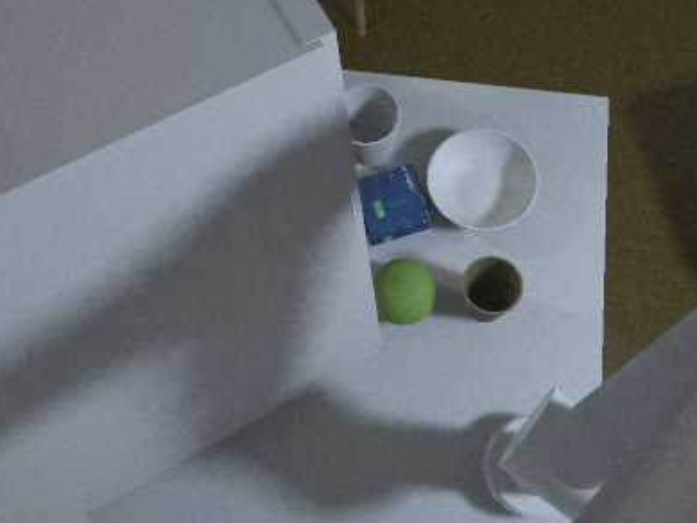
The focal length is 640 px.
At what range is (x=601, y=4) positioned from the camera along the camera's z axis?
200.1 cm

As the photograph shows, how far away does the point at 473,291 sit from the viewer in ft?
2.591

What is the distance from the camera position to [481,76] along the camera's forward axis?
1945mm

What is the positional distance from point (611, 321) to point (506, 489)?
112.0 cm

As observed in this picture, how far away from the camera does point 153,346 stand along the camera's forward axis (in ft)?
1.387

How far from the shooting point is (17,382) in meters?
0.373

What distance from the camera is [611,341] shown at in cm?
163.9

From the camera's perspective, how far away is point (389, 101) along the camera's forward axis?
0.819 metres

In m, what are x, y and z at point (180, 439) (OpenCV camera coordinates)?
(-0.168, 0.182, 0.663)

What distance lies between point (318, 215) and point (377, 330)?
1.115ft

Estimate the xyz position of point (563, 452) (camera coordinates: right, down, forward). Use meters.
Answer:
(0.169, 0.150, 0.481)

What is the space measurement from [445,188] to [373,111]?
0.137 m

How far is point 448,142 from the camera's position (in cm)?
82.5

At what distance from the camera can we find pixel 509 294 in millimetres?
752

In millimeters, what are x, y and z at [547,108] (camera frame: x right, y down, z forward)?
(274, -209, 874)
